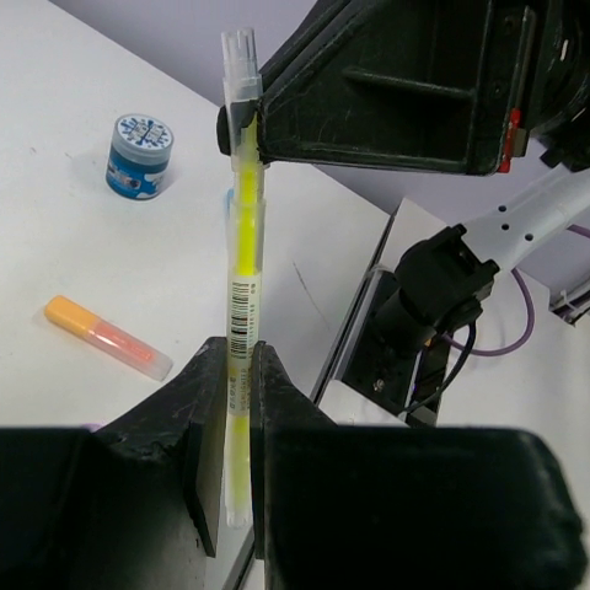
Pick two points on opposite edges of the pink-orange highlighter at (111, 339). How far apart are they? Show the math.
Real size ≈ 11.8 cm
Endpoints: (48, 304), (168, 372)
Apparent size = sqrt((168 - 48)^2 + (372 - 304)^2) = 138 px
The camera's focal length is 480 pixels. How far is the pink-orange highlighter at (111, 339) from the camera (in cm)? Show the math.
Distance from the camera = focal length * real size / apparent size = 480 * 11.8 / 138 = 41.0 cm
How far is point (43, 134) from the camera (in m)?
0.558
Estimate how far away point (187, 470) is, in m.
0.064
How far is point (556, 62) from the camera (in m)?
0.184
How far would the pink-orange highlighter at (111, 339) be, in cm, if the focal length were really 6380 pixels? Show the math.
Distance from the camera = focal length * real size / apparent size = 6380 * 11.8 / 138 = 545.5 cm
